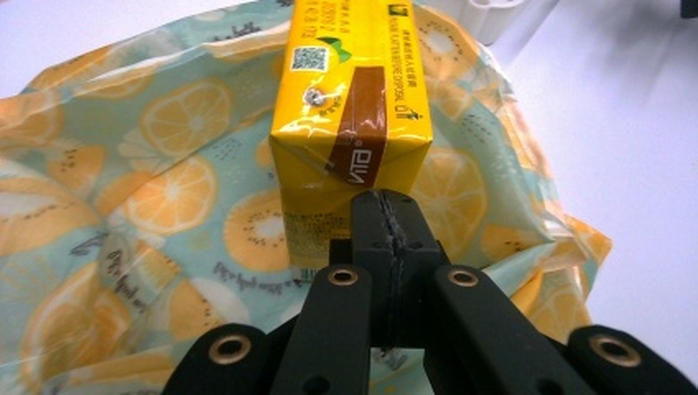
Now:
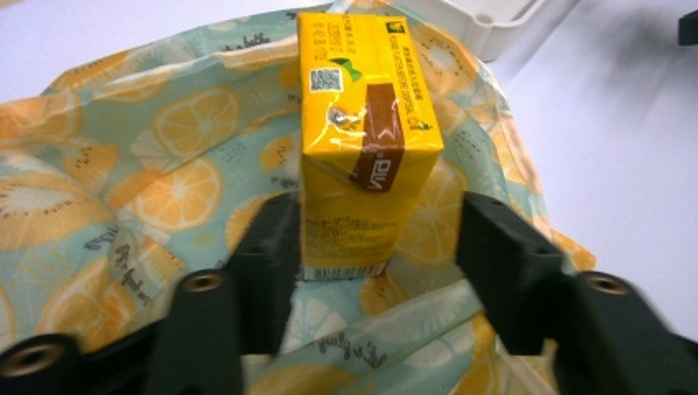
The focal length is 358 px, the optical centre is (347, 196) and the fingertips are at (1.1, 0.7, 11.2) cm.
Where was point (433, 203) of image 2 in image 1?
[443, 192]
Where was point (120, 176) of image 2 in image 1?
[109, 179]
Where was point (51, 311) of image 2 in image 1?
[37, 324]
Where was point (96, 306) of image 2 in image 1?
[87, 317]
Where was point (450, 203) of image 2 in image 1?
[462, 191]
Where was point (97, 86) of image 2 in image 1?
[78, 83]
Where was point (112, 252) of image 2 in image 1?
[103, 258]
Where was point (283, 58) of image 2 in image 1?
[276, 46]
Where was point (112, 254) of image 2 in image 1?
[103, 260]
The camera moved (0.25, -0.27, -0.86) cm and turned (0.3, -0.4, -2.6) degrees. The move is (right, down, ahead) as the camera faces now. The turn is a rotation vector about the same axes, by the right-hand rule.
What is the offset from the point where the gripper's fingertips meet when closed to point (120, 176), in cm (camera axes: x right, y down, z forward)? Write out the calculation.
In image 1: (109, 179)
Lens distortion: small
With the camera's turn undone = (109, 179) rotated by (-0.3, 0.4, 2.6) degrees = (114, 170)
Disparity in x = 114 - 120 = -6 px, too small to triangulate
Depth ~ 19.0 cm
Right of the camera = (x - centre x) * depth / focal length = (120 - 347) * 19.0 / 358 = -12.0 cm
Down from the camera = (y - centre y) * depth / focal length = (176 - 196) * 19.0 / 358 = -1.1 cm
From the fingertips = (right, down, depth) - fingertips = (-12.0, -1.1, 19.0) - (1.1, 0.7, 11.2) = (-13.1, -1.8, 7.8) cm
Between the fingers? no
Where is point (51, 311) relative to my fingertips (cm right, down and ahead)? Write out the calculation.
In image 1: (37, 324)
Lens distortion: small
With the camera's turn undone = (37, 324) rotated by (-0.3, 0.4, 2.6) degrees = (35, 311)
Disparity in x = 35 - 51 = -16 px
Pixels from centre = 35 - 347 = -312 px
Depth = (focal length * move right - pixels from centre * move ahead) / disparity = (358 * 0.25 - (-312) * (-0.86)) / (-16) = (89.5 - 268.32) / (-16) = -178.82 / (-16) = 11.2 cm
Right of the camera = (x - centre x) * depth / focal length = (51 - 347) * 11.2 / 358 = -9.3 cm
Down from the camera = (y - centre y) * depth / focal length = (311 - 196) * 11.2 / 358 = 3.6 cm
From the fingertips = (right, down, depth) - fingertips = (-9.3, 3.6, 11.2) - (1.1, 0.7, 11.2) = (-10.4, 2.9, 0.0) cm
Between the fingers? no
